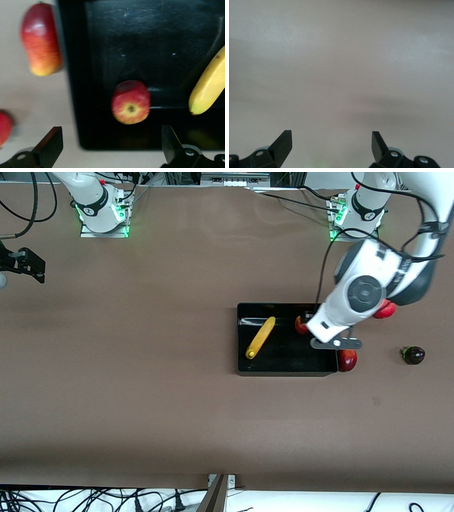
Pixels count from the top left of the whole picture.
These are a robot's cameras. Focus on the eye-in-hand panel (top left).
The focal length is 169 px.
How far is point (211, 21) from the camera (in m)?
0.278
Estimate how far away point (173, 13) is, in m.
0.277
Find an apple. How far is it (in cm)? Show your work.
Location: (131, 101)
Endpoints: (130, 80), (130, 124)
Size in the image = 124 - 80 = 44 px
Actual size ≈ 7.4 cm
Distance from the camera = focal length · actual size / size in the image = 169 · 7.4 / 44 = 28.4 cm
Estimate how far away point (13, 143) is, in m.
0.394
